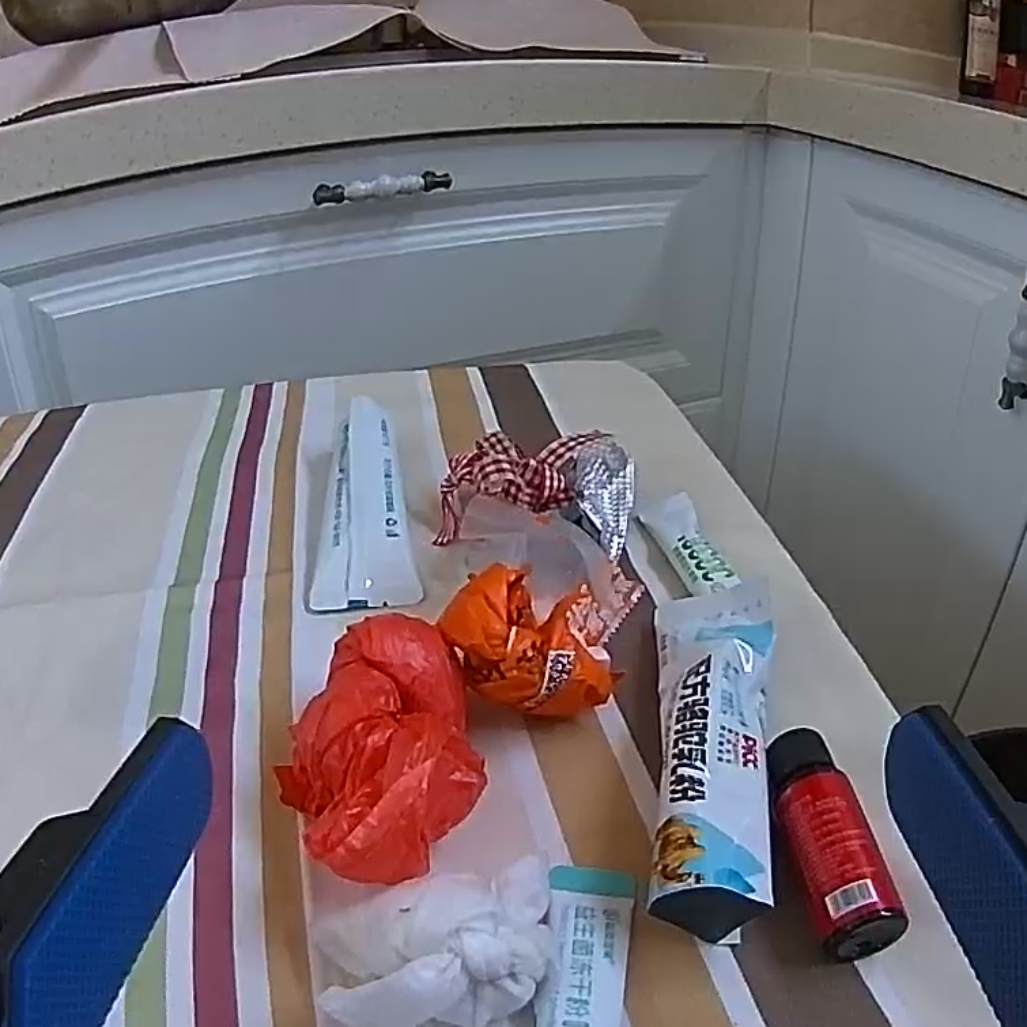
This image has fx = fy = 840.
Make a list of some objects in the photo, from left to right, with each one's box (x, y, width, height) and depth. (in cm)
1. orange plastic wrapper: [275, 613, 211, 271], 20.1 cm
2. orange plastic wrapper: [435, 563, 184, 155], 24.6 cm
3. red bottle: [766, 729, 143, 233], 17.9 cm

